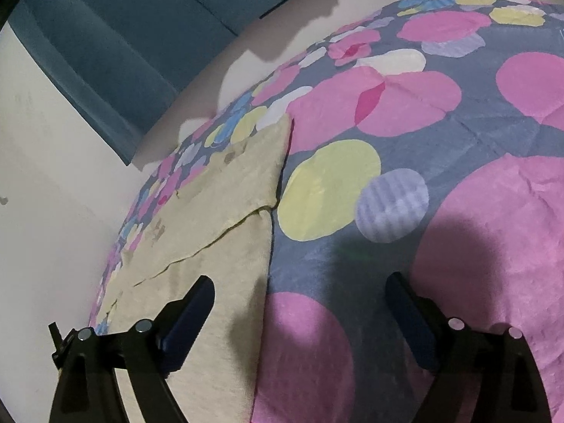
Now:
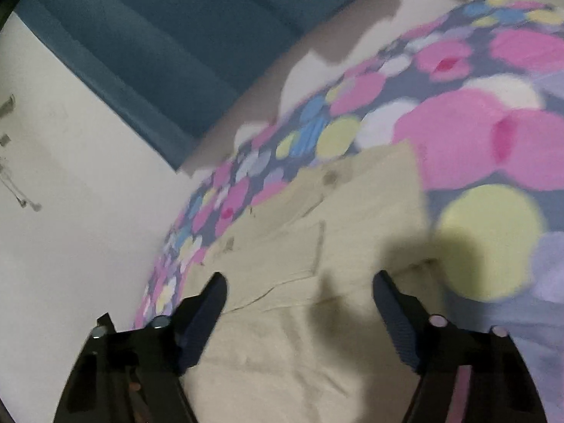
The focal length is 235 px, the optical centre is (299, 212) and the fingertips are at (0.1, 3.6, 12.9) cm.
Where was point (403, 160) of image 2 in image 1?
[277, 133]
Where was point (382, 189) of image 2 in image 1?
[255, 158]
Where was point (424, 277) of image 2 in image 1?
[258, 223]
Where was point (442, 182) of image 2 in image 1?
[302, 146]
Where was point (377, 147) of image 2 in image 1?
[269, 126]
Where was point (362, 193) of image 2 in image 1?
[243, 164]
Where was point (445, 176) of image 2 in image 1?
[306, 141]
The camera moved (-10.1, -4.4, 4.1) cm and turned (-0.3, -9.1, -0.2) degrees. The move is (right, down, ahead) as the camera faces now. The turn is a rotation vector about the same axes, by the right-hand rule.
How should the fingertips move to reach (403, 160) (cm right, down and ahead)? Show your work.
Match in image 1: (277, 133)
Lens distortion: too large to triangulate
Depth by eye ~ 24.7 cm
Right of the camera ~ 11.9 cm
Down from the camera ~ -5.9 cm
Offset = (right, down, depth) - fingertips = (11.9, -5.9, 24.7) - (0.1, 3.6, 12.9) = (11.8, -9.5, 11.8) cm
Between the fingers? no
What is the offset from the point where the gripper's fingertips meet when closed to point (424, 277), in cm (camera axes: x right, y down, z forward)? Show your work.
Match in image 1: (258, 223)
Lens distortion: too large to triangulate
Depth by eye ~ 16.2 cm
Right of the camera ~ 9.9 cm
Down from the camera ~ 5.2 cm
Offset = (right, down, depth) - fingertips = (9.9, 5.2, 16.2) - (0.1, 3.6, 12.9) = (9.8, 1.6, 3.3) cm
Between the fingers? no
